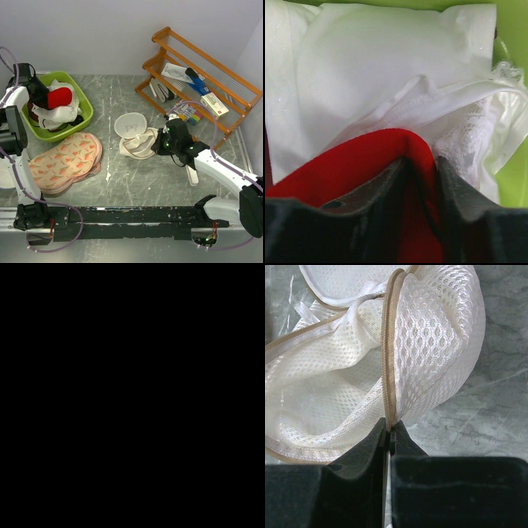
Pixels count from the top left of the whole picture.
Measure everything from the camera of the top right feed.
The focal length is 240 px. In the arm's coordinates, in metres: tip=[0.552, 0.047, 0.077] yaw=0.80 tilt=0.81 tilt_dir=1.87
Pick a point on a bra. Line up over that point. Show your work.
Bra: at (358, 164)
Where the gripper would land: (421, 160)
Error right in the image ≈ -0.039 m
Error up in the image ≈ 0.004 m
Image right, in the arm's axes = (cos(yaw), sin(yaw)) = (cos(0.80), sin(0.80)) = (0.697, 0.717)
Image up, in the arm's axes = (-sin(yaw), cos(yaw)) = (-0.717, 0.697)
Move = error right * image right + error up * image up = -0.039 * (0.697, 0.717) + 0.004 * (-0.717, 0.697) = (-0.030, -0.025) m
Goal = tip + move = (0.552, 0.047) + (-0.030, -0.025) = (0.522, 0.022) m
Length of the move = sqrt((-0.030)^2 + (-0.025)^2) = 0.039 m
Lined up already (within 0.02 m)? 0.039 >= 0.02, so no
